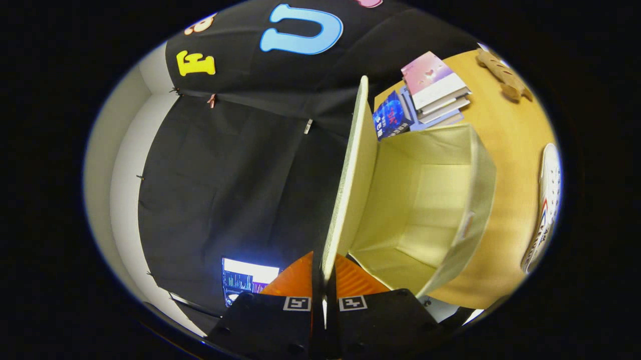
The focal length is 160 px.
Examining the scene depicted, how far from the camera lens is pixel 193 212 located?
73.6cm

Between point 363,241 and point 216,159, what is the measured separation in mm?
908

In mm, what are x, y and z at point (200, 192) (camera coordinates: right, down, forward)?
(-716, 41, 760)

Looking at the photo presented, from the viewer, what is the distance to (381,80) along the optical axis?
58.5 centimetres

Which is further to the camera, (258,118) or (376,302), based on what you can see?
(258,118)

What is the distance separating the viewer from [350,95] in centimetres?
75.0

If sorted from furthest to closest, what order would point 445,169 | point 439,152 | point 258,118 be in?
point 258,118, point 445,169, point 439,152

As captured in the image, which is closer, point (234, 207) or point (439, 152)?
point (439, 152)

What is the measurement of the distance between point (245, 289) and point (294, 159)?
94.1 cm

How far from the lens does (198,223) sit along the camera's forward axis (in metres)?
0.740

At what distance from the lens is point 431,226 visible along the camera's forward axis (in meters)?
0.316

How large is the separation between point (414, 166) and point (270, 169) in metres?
0.748

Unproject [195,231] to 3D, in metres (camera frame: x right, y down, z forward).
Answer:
(-0.775, 0.309, 0.728)

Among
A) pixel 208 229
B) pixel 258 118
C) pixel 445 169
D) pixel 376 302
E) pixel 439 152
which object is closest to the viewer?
pixel 376 302

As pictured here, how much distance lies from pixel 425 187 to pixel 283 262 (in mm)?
890

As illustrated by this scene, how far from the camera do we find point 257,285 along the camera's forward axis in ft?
2.340

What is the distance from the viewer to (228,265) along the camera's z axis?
677 mm

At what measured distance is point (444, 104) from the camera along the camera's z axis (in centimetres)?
25.8

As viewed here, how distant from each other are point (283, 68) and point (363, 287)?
34.85 inches

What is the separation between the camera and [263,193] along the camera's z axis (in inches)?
34.34

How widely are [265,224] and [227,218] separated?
0.232 m

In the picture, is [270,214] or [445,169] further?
[270,214]

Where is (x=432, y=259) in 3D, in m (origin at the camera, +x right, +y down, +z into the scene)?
(0.240, 0.187, 0.275)
